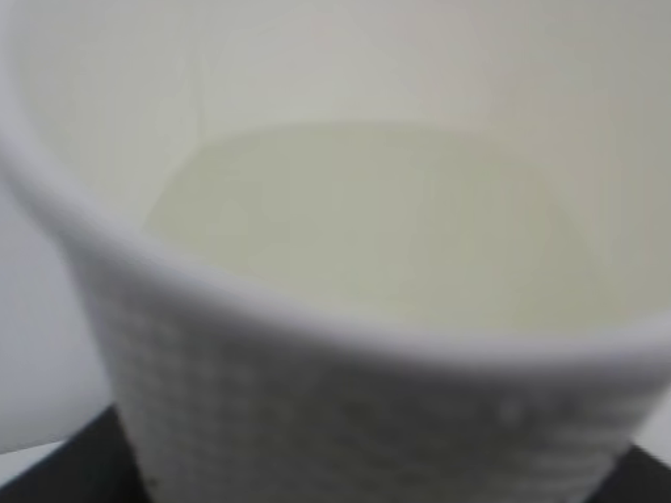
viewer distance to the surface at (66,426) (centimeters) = 36
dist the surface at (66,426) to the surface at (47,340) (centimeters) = 6
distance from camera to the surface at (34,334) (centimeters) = 31
